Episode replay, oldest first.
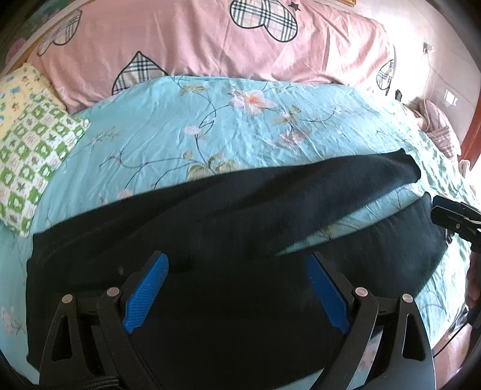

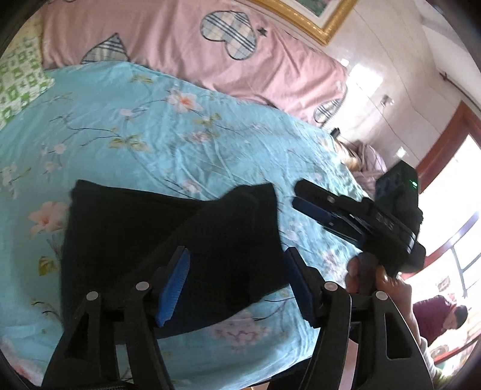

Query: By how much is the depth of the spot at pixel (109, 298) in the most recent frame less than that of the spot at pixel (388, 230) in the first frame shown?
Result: 116 mm
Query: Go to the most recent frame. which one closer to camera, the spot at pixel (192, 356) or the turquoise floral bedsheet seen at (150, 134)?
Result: the spot at pixel (192, 356)
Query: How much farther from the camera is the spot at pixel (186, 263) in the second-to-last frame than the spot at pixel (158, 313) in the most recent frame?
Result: 105 mm
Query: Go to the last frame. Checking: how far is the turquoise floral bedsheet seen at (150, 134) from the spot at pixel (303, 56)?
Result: approx. 669 mm
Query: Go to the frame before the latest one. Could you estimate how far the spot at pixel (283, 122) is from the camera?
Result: approx. 345 mm
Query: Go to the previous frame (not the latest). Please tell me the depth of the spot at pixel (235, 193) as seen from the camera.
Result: approx. 224 mm
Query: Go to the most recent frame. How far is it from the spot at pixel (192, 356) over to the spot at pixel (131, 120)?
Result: approx. 418 mm
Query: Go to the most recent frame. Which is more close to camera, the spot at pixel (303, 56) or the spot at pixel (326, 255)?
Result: the spot at pixel (326, 255)
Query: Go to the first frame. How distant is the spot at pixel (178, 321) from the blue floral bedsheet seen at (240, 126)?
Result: approx. 330 mm
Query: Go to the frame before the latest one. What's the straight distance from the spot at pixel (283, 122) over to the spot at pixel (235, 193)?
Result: approx. 218 mm
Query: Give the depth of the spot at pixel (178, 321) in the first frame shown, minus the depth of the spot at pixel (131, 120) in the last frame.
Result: -186 mm
